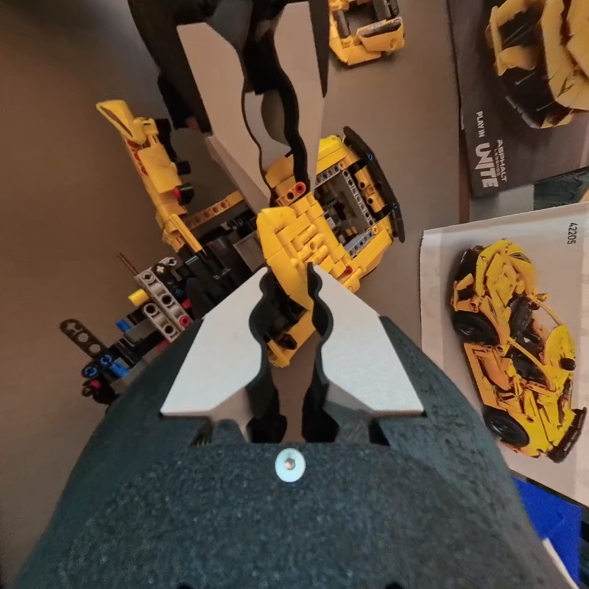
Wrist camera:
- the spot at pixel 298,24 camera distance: 0.128 meters
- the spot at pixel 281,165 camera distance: 0.172 meters
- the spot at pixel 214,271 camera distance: 0.152 meters
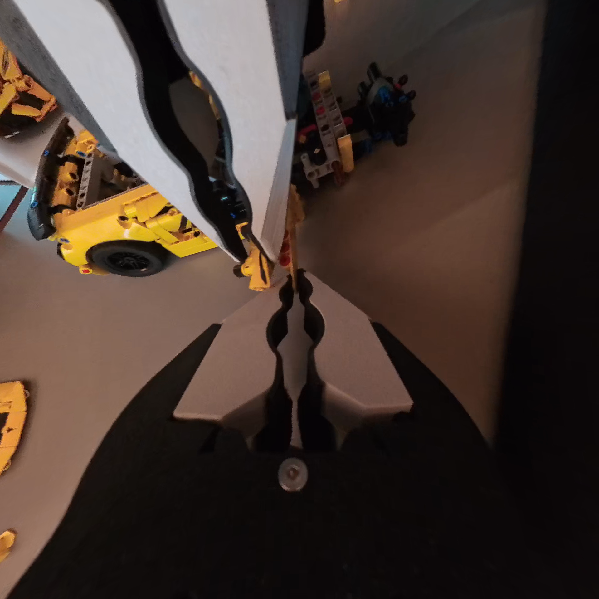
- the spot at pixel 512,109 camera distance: 0.156 meters
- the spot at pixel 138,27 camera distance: 0.071 meters
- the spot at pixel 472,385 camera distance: 0.120 meters
